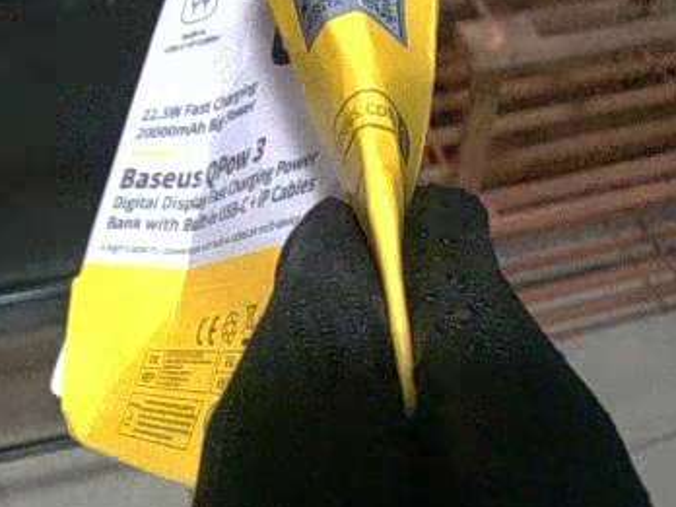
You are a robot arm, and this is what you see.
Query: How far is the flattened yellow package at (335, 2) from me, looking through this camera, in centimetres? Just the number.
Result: 10.3
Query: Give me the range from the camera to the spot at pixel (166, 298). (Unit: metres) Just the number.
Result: 0.146
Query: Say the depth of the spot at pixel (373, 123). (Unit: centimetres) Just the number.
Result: 9.1
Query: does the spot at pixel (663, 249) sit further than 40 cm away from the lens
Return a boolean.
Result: True
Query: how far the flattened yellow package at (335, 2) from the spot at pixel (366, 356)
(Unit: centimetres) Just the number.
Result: 5.3
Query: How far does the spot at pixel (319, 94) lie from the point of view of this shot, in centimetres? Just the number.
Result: 10.2
